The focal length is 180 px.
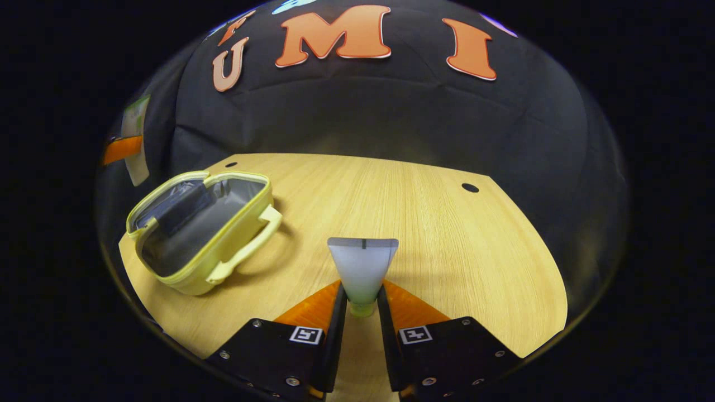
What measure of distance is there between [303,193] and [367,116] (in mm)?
302

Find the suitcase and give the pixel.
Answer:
(198, 228)

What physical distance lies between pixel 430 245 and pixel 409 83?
1.469 ft

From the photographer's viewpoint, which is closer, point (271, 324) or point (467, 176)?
point (271, 324)

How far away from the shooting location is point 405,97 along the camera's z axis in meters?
0.387

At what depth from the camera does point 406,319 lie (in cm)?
8.0

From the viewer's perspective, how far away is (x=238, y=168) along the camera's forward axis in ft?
1.681

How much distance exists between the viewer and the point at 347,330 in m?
0.145

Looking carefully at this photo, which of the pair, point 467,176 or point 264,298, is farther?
point 467,176

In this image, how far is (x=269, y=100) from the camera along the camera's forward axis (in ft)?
1.450

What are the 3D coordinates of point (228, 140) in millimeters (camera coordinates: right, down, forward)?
(-575, -326, 580)

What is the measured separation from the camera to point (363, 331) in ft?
0.473

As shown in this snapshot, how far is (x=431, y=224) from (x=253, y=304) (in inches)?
12.58

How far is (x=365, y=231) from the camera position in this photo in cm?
29.4

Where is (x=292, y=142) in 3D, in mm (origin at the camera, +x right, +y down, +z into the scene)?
(-233, -252, 561)

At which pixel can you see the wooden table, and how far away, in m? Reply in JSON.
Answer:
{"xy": [435, 223], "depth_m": 0.311}

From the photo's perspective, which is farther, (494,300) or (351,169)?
(351,169)

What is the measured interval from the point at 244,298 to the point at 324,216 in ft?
0.698

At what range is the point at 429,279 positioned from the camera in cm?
21.4

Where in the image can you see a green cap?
(362, 310)
